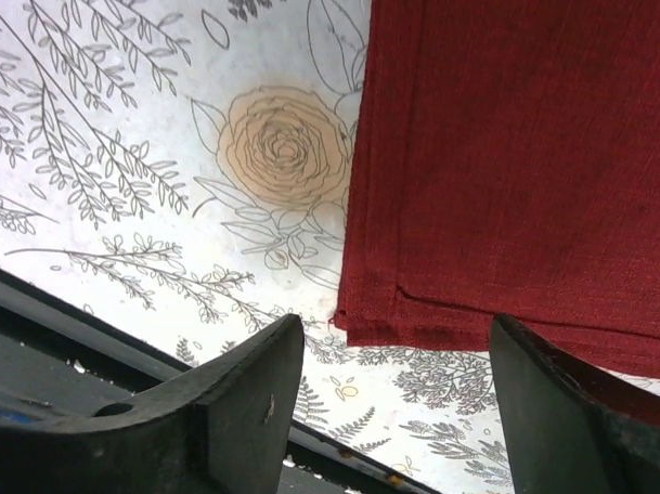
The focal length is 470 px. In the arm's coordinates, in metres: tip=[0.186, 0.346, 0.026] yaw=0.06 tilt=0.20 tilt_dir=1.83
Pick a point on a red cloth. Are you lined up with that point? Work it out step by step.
Red cloth: at (602, 189)
Going straight down, the gripper lands at: (398, 283)
Gap right in the image: about 0.061 m
Gap up in the image: about 0.037 m
Image right, in the arm's axes = (cos(yaw), sin(yaw)) = (cos(0.06), sin(0.06)) = (0.998, 0.060)
Image up, in the arm's axes = (-sin(yaw), cos(yaw)) = (-0.060, 0.998)
Move = gap right * image right + gap up * image up = 0.061 * (0.998, 0.060) + 0.037 * (-0.060, 0.998) = (0.059, 0.041) m
New position = tip + move = (0.186, 0.346) + (0.059, 0.041) = (0.245, 0.387) m
Distance to move = sqrt(0.059^2 + 0.041^2) = 0.072 m
Lined up (within 0.02 m)? 0.072 >= 0.02, so no
